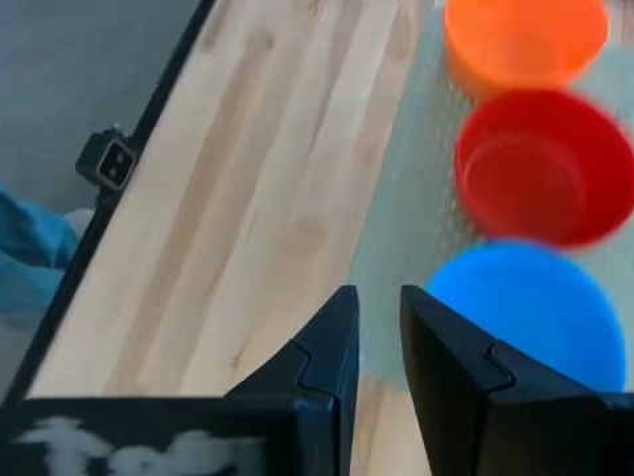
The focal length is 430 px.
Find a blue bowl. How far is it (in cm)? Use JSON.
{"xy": [510, 284], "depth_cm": 27.2}
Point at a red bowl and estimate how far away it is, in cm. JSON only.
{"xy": [548, 165], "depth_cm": 32.3}
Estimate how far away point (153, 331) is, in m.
0.429
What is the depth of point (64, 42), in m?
1.534
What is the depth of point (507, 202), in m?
0.314
